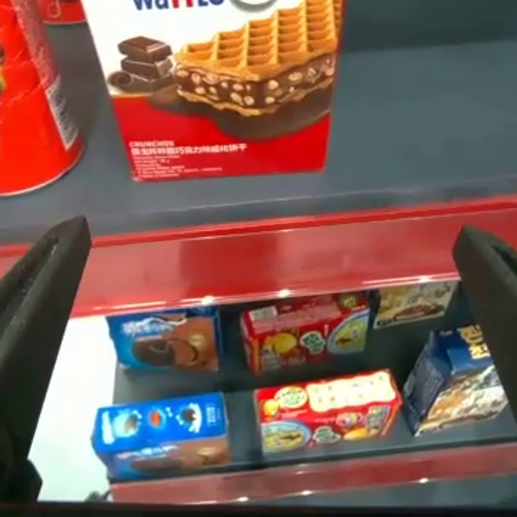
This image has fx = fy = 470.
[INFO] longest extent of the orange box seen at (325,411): 14.3 cm
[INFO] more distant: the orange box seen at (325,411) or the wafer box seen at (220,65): The orange box
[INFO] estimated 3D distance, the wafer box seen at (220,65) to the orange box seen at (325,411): 37.2 cm
